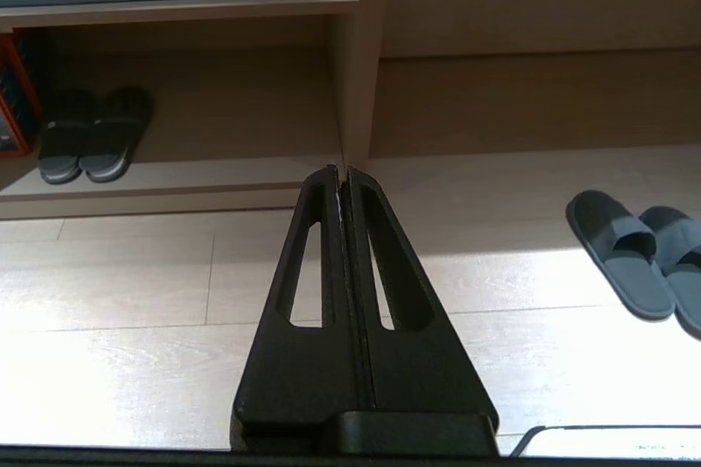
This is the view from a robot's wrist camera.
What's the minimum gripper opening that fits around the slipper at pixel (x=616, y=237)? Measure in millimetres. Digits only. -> 106
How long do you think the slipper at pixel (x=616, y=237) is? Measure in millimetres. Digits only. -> 261
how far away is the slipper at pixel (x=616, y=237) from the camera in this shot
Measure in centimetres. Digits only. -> 84.3
